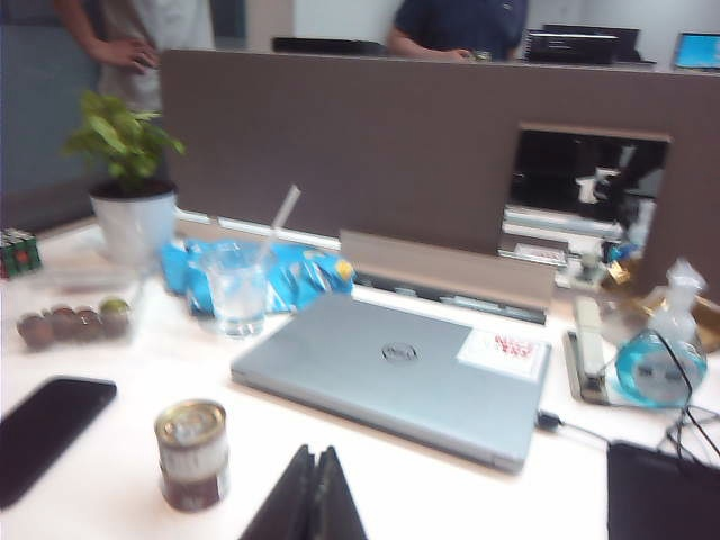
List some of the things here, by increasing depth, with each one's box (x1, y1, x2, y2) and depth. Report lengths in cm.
- small tin can: [155, 399, 228, 512]; 39.6 cm
- black smartphone: [0, 377, 117, 508]; 47.1 cm
- silver laptop: [232, 295, 549, 471]; 54.2 cm
- blue liquid bottle: [615, 259, 706, 407]; 55.3 cm
- clear drinking glass: [200, 243, 268, 338]; 61.7 cm
- white straw: [256, 184, 302, 263]; 63.3 cm
- rectangular mirror: [508, 127, 669, 223]; 74.6 cm
- blue plastic package: [161, 240, 354, 314]; 77.2 cm
- potted green plant: [63, 91, 184, 266]; 80.7 cm

